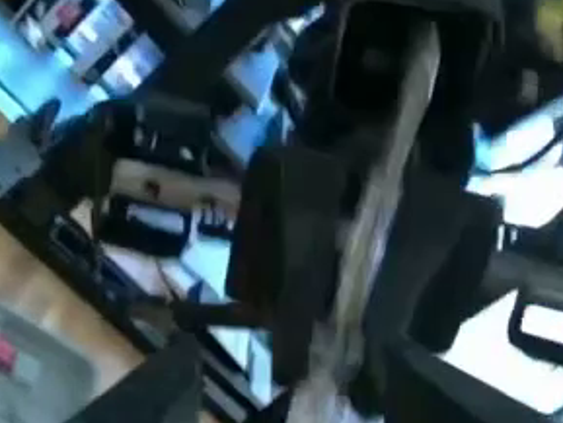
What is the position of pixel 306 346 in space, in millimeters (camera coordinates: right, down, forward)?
(6, 31, 146)

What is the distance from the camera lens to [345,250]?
16.8cm

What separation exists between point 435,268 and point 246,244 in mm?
57

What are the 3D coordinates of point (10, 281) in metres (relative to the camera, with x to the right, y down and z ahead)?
(-0.256, 0.066, 0.570)

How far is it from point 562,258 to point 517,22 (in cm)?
9.2

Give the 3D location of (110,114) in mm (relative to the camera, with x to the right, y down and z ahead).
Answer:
(-59, -33, 212)

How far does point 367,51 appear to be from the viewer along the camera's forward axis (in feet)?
0.676

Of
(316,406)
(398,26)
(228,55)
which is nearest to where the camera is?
(316,406)

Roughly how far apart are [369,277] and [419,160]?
0.064m

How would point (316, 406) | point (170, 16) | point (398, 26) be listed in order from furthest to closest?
point (170, 16)
point (398, 26)
point (316, 406)

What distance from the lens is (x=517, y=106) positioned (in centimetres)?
25.8

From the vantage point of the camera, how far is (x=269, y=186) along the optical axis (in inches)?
7.36

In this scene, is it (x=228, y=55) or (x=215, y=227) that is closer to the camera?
(x=215, y=227)

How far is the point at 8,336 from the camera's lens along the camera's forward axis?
50.3 centimetres

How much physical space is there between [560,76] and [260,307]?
15.0 cm

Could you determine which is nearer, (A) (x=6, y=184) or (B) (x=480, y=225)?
(B) (x=480, y=225)

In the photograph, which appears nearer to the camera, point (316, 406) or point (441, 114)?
point (316, 406)

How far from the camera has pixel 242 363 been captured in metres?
0.782

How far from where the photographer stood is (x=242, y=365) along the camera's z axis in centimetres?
77.9

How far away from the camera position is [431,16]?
0.195m

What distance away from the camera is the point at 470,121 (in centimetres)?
22.2

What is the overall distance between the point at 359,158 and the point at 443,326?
0.186 ft

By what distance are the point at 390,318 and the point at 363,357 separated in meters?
0.014
